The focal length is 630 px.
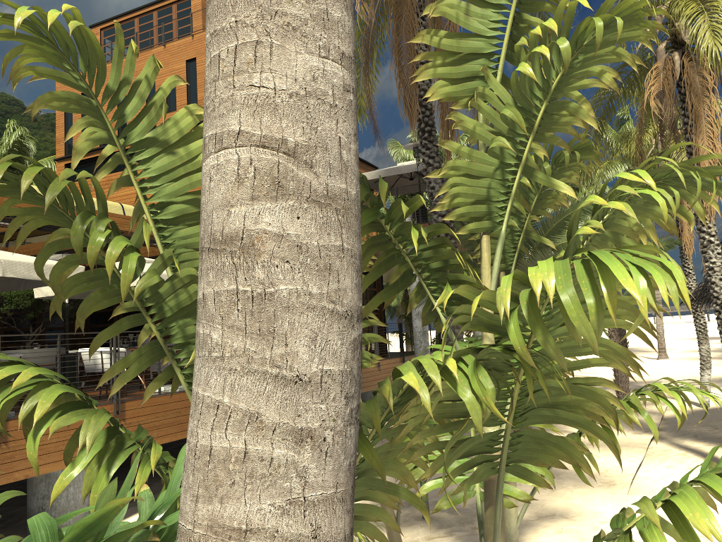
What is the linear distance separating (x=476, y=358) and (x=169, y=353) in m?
1.37

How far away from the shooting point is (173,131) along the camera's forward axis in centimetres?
283

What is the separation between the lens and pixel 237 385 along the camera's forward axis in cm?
134

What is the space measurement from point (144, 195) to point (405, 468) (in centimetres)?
180

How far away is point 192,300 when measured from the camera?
2.71 meters

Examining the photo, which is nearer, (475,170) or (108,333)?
(108,333)

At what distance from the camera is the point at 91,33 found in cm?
253

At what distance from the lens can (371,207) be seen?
294 centimetres

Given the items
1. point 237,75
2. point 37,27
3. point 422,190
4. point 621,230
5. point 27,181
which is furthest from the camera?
point 422,190

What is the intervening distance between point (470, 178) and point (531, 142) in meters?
0.37

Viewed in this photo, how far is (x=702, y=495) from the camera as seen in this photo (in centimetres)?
295

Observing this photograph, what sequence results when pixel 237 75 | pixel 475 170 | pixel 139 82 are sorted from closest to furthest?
1. pixel 237 75
2. pixel 139 82
3. pixel 475 170

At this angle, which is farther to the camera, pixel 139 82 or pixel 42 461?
pixel 42 461

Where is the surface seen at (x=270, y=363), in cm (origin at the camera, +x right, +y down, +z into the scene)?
(-19, 22, 134)

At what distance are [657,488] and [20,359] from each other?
32.5ft

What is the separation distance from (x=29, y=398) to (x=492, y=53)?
8.99ft

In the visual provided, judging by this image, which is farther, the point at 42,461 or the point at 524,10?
the point at 42,461

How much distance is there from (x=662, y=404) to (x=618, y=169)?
23.0m

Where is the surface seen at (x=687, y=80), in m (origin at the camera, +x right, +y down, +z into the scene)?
(5.26, -2.86, 10.06)

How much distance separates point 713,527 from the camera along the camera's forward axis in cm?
224

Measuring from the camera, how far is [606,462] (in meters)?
11.2

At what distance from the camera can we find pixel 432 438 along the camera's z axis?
2.94m

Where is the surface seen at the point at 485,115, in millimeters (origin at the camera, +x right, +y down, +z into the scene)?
(630, -727, 3166)
